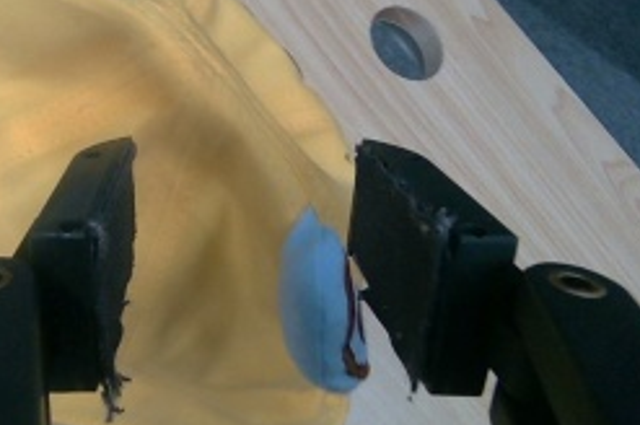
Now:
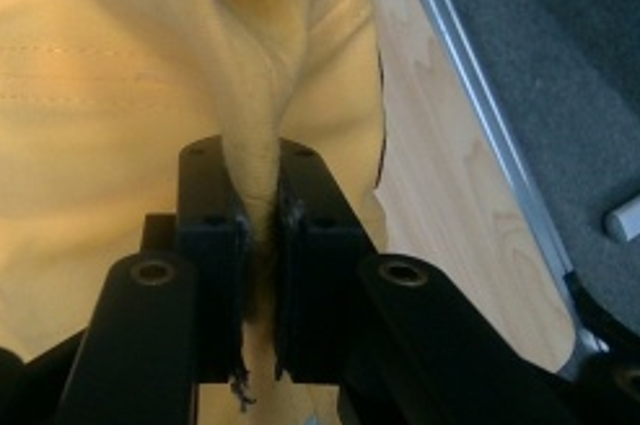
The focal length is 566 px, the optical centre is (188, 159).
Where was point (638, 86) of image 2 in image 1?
out of view
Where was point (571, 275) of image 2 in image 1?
hidden
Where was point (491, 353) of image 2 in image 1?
on the gripper
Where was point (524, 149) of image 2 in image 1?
hidden
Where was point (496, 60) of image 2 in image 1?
hidden
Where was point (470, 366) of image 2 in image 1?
on the gripper
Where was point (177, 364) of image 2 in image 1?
on the gripper
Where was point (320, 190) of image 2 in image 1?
on the gripper
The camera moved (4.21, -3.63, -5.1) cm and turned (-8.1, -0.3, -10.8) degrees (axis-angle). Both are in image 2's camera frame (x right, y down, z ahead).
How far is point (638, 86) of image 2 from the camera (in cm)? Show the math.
In image 1: out of view, so can't triangulate
Depth ≈ 131.1 cm
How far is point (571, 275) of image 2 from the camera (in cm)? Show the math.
In image 1: hidden, so can't triangulate
Depth ≈ 118.2 cm
